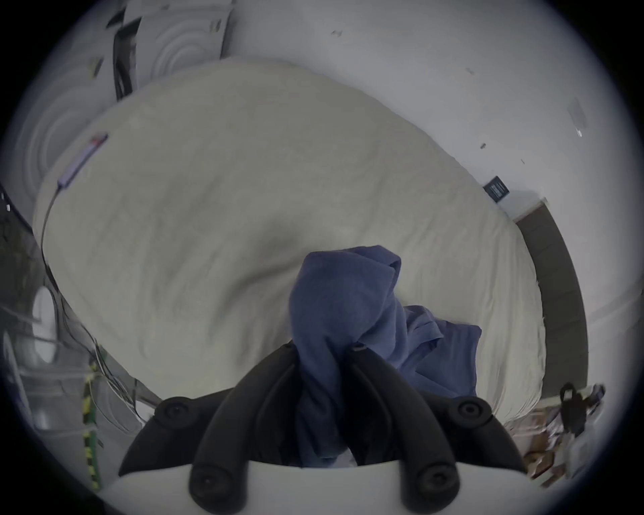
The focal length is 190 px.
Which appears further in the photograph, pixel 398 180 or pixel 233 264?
pixel 398 180

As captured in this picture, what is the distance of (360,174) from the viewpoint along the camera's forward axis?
0.351m

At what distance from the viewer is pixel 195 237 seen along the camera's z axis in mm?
206

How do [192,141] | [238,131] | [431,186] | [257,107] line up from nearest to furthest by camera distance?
[192,141] → [238,131] → [257,107] → [431,186]

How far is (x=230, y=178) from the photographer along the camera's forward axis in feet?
0.829

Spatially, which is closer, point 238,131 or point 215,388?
point 215,388

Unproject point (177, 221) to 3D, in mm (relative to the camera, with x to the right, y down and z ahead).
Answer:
(-192, -49, 204)

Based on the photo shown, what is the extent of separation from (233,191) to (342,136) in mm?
306

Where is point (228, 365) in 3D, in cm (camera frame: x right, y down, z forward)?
(-10.0, 11.5, 16.8)

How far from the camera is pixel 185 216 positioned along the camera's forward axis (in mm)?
210

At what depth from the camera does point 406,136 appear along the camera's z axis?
578 millimetres

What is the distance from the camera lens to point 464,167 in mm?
859

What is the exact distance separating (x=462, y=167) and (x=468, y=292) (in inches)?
32.99

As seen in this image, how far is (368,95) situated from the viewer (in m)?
0.728

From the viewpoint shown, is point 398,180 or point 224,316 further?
point 398,180

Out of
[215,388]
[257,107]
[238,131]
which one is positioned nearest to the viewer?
[215,388]

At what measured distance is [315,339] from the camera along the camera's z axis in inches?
3.56

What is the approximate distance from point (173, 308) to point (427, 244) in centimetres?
42.1

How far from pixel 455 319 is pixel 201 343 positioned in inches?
16.10

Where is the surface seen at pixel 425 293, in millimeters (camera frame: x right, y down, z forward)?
(175, 61, 291)

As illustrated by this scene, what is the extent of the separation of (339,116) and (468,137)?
0.841 meters

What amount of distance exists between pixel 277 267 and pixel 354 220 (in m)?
0.144

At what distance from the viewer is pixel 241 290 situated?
20.4cm
